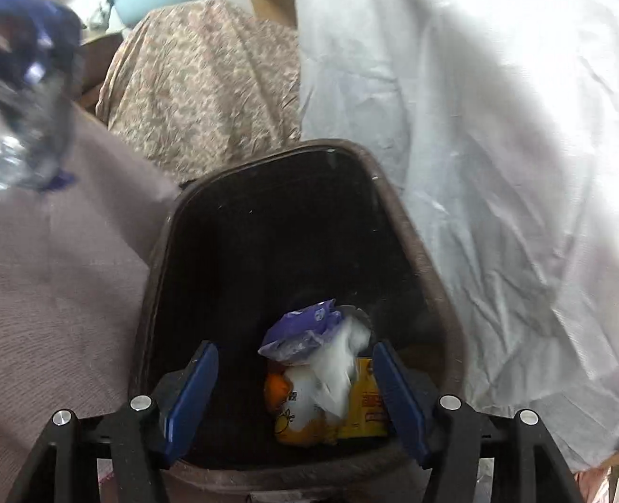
1. how far away is the spot at pixel (325, 236) from the camera in this shot
Report lengths in inches.
14.7
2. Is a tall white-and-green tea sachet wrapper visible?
no
3. Where in the image can you see the bin?
(418, 267)
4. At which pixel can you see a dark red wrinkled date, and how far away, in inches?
no dark red wrinkled date in view
5. Given the white tissue and the spot at pixel (144, 276), return the one farther from the camera.
white tissue
6. quick q: the purple wrapper under 22in from the cam?
yes
